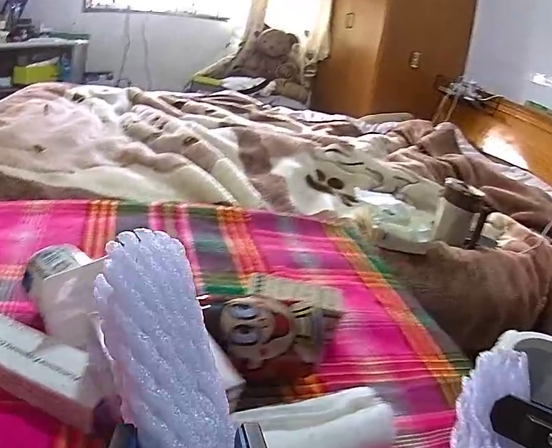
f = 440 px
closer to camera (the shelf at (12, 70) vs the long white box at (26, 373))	the long white box
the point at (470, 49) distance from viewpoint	2.13 metres
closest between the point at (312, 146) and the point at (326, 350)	the point at (326, 350)
